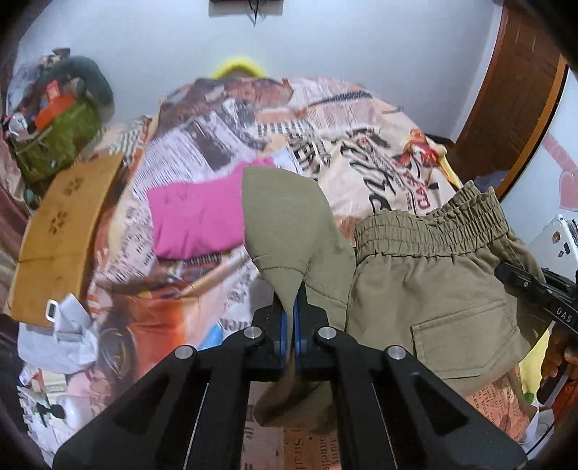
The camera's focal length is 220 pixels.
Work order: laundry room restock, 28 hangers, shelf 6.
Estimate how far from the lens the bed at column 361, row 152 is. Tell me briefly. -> About 16.1 inches from the camera.
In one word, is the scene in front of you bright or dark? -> Bright
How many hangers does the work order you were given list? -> The work order lists 28 hangers.
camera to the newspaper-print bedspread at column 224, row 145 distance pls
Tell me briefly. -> Roughly 19.6 inches from the viewpoint.
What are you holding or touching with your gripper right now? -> My gripper is touching an olive-tan piece of clothing.
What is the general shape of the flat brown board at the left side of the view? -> Roughly rectangular
